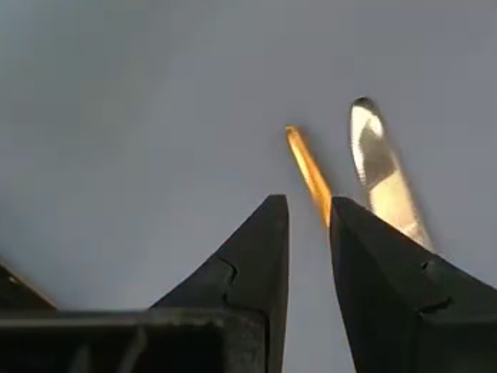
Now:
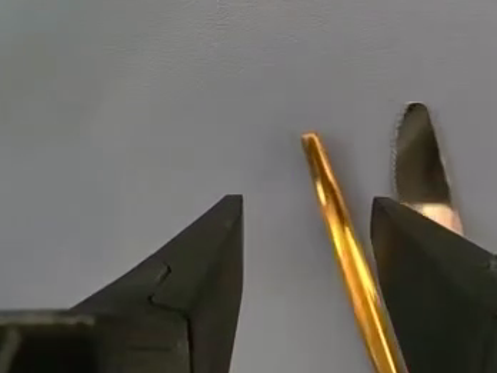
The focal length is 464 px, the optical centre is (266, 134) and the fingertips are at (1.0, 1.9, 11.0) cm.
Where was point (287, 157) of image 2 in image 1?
[275, 147]
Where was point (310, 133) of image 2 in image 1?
[290, 126]
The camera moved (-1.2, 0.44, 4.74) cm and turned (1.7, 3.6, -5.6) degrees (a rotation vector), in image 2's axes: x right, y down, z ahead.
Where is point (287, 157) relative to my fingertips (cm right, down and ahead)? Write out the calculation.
Same point in image 1: (275, 147)
Lens distortion: small
With the camera's turn undone = (275, 147) rotated by (-1.7, -3.6, 5.6) degrees = (244, 160)
Shift in x = 244 − 287 = -43 px
Pixels from centre = 244 − 266 = -22 px
Depth = (focal length × move right − pixels from centre × move ahead) / shift = (464 × (-1.2) − (-22) × 4.74) / (-43) = (-556.8 − (-104.28)) / (-43) = -452.52 / (-43) = 10.5 cm
Right of the camera = (x − centre x) × depth / focal length = (287 − 266) × 10.5 / 464 = 0.5 cm
Down from the camera = (y − centre y) × depth / focal length = (157 − 134) × 10.5 / 464 = 0.5 cm
Offset = (right, down, depth) − fingertips = (0.5, 0.5, 10.5) − (1.0, 1.9, 11.0) = (-0.5, -1.4, -0.5) cm
If I closed now, would that point be between the fingertips? maybe
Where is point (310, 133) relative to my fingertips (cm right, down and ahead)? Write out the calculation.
Same point in image 1: (290, 126)
Lens distortion: small
With the camera's turn undone = (290, 126) rotated by (-1.7, -3.6, 5.6) degrees = (261, 141)
Shift in x = 261 − 310 = -49 px
Pixels from centre = 261 − 266 = -5 px
Depth = (focal length × move right − pixels from centre × move ahead) / shift = (464 × (-1.2) − (-5) × 4.74) / (-49) = (-556.8 − (-23.7)) / (-49) = -533.1 / (-49) = 10.9 cm
Right of the camera = (x − centre x) × depth / focal length = (310 − 266) × 10.9 / 464 = 1.0 cm
Down from the camera = (y − centre y) × depth / focal length = (133 − 134) × 10.9 / 464 = 0.0 cm
Offset = (right, down, depth) − fingertips = (1.0, 0.0, 10.9) − (1.0, 1.9, 11.0) = (0.0, -1.9, -0.1) cm
If I closed now, would that point be between the fingertips? no
